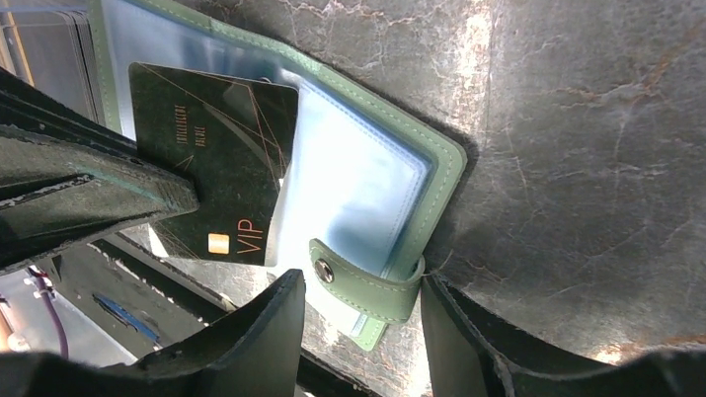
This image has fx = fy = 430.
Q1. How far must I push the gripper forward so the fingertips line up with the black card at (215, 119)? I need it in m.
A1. About 0.04 m

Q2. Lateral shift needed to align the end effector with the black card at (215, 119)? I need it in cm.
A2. Left by 5 cm

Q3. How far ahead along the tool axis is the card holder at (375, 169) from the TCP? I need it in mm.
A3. About 20 mm

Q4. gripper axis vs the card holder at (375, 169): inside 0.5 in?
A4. No

